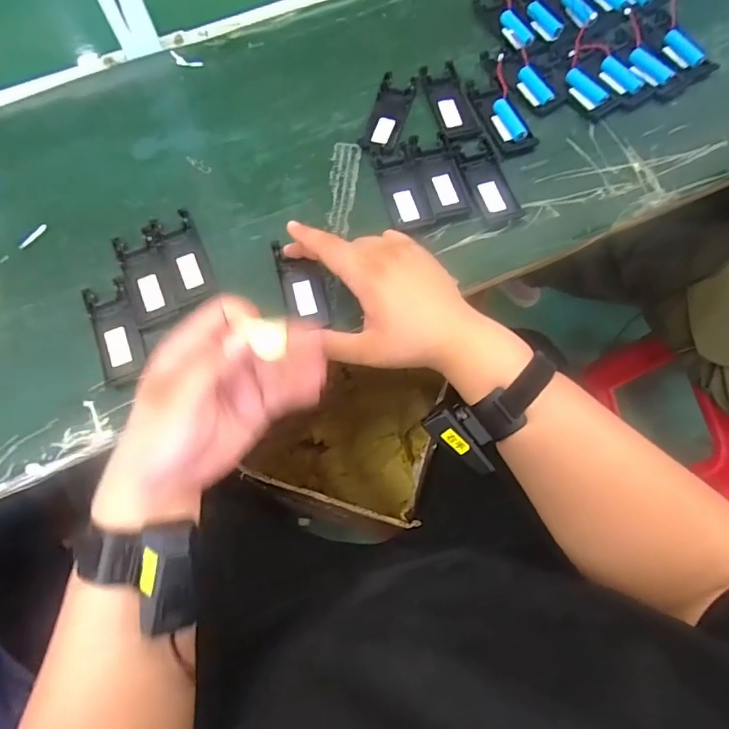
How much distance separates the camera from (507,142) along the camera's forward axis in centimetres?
49.9

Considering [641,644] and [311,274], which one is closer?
[641,644]

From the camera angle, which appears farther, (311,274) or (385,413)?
(385,413)

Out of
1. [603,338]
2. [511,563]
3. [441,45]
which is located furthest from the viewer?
[603,338]

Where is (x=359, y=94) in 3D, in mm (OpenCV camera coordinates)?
(-5, -298, 536)

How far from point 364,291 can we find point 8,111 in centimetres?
45.5

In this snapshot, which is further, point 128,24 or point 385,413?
point 385,413

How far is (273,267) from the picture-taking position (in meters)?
0.454

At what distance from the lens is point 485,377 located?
1.239 feet

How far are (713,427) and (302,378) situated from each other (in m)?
0.724

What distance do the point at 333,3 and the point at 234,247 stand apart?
337 millimetres

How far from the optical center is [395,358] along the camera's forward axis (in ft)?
1.286

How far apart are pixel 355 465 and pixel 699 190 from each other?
788mm

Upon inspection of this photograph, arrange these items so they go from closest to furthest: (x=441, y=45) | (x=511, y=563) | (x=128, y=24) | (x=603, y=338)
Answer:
(x=511, y=563) → (x=128, y=24) → (x=441, y=45) → (x=603, y=338)

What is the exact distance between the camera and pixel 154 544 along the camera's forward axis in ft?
0.974

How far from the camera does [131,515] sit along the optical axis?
31.1 centimetres

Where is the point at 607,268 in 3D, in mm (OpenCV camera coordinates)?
(387, -152, 772)

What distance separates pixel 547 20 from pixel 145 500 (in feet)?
2.080

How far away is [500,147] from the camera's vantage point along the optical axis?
0.495 m

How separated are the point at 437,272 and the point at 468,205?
4.14 inches

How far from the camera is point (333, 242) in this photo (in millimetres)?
396

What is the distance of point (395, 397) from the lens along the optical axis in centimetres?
105.0

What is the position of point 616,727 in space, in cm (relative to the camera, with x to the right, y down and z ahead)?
(11.9, 17.1, 22.9)
